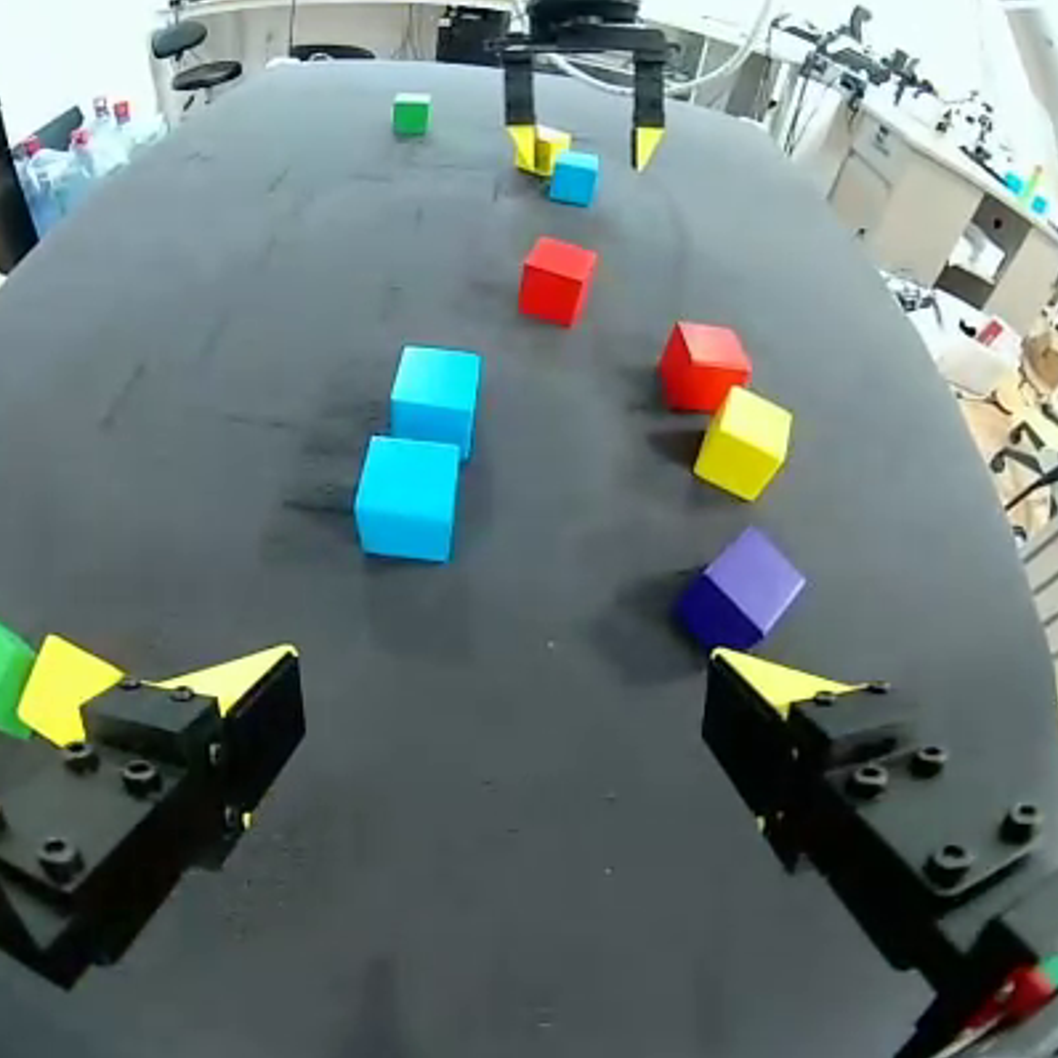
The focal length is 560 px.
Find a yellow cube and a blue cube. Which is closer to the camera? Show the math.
Yellow cube: at (745, 447), depth ≈ 20.7 cm
Blue cube: at (408, 487), depth ≈ 17.5 cm
Comparison: 17.5 < 20.7
Closer to the camera: blue cube
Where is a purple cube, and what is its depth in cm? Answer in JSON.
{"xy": [737, 599], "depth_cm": 16.2}
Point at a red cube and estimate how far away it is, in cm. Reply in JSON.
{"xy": [703, 362], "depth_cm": 23.1}
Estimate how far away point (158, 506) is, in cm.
18.9
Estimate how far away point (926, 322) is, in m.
1.498
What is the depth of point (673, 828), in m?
0.141
